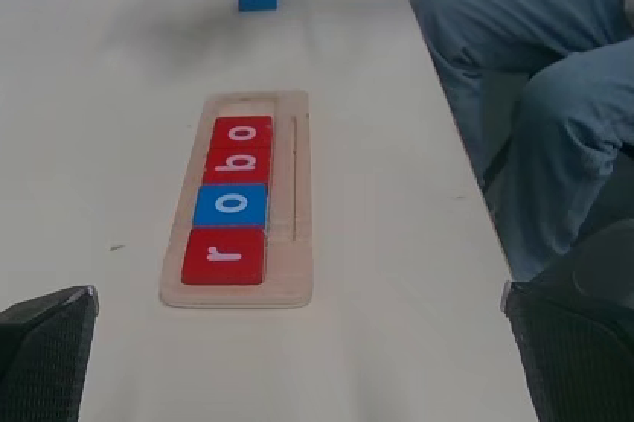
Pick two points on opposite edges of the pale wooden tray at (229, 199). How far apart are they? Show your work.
True size ~ 5.7 cm
Edges: (180, 199), (310, 199)
Apparent size = 310 - 180 = 130 px
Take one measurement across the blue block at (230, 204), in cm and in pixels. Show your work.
True size ~ 2.9 cm
Edges: (197, 204), (266, 206)
Apparent size = sqrt((266 - 197)**2 + (206 - 204)**2) = 69 px
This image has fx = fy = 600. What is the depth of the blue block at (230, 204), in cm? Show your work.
Distance from the camera = focal length * true size / apparent size = 600 * 2.9 / 69 = 25.2 cm
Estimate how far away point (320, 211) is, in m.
0.257
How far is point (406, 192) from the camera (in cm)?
26.5
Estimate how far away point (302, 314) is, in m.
0.215
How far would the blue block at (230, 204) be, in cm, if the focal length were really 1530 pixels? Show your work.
Distance from the camera = focal length * true size / apparent size = 1530 * 2.9 / 69 = 64.3 cm
